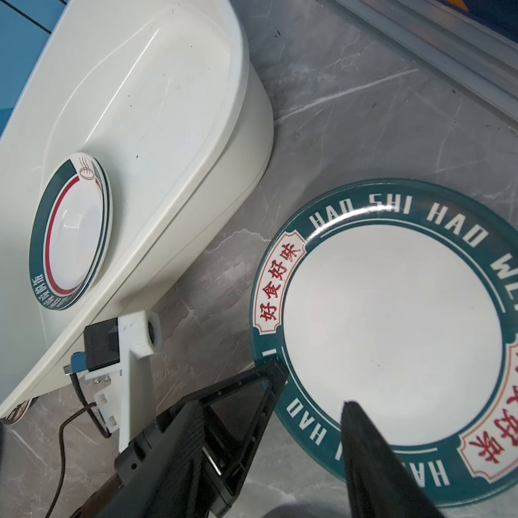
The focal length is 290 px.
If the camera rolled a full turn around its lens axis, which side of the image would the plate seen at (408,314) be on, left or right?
Right.
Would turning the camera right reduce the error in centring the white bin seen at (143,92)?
No.
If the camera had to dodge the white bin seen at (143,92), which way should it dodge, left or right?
Right.
